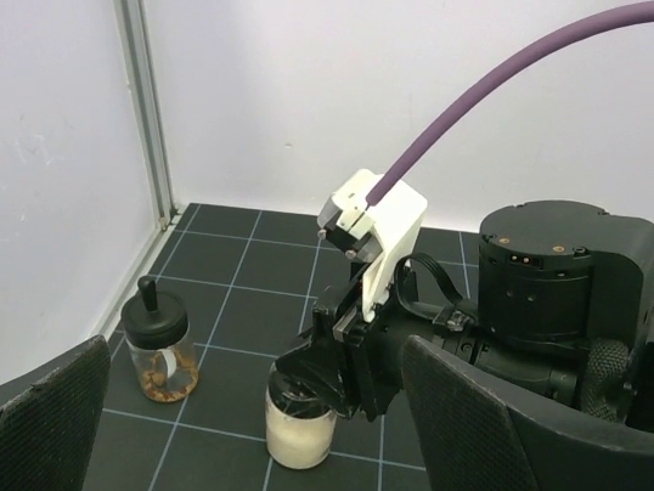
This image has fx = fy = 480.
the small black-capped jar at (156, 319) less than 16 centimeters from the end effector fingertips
no
